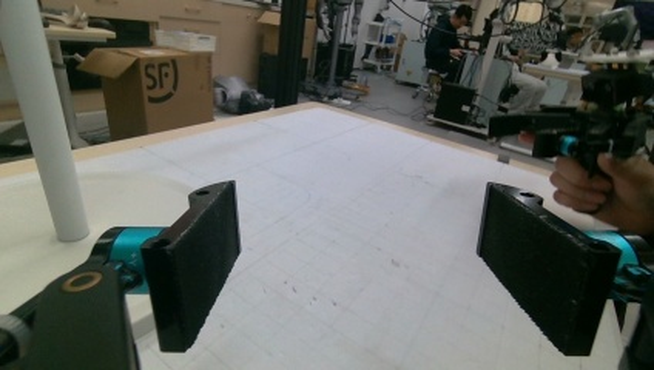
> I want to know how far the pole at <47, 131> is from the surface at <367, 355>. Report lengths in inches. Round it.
9
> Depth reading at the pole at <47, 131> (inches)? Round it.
8
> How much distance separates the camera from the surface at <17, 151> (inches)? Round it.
65
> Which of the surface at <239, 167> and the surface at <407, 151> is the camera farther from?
surface at <407, 151>
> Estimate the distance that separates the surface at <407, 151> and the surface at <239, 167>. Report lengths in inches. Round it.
11
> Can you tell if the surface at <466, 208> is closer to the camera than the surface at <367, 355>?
no
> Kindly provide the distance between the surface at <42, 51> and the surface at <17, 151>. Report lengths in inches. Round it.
79
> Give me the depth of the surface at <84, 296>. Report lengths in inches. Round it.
2
